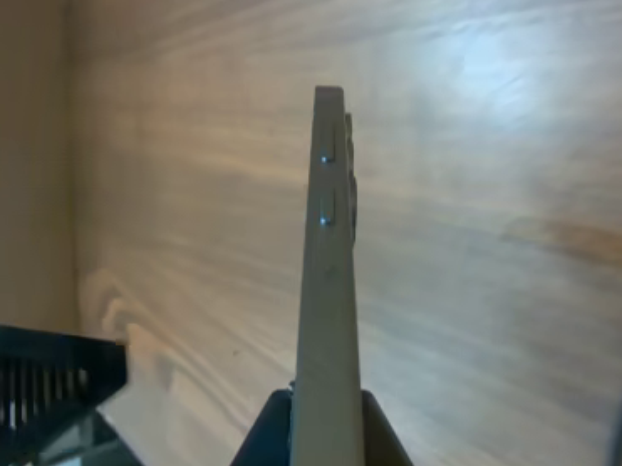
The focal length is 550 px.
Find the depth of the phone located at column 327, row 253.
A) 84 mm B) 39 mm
A
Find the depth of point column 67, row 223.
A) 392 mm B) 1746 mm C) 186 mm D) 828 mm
D
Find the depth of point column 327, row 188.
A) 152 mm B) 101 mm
B
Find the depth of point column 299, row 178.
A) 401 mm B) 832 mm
A
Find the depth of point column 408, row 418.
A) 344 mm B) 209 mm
A
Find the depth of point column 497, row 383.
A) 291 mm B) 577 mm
A
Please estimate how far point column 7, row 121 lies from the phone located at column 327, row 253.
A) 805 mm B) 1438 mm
A
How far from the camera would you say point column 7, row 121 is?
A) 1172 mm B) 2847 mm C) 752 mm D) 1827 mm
C
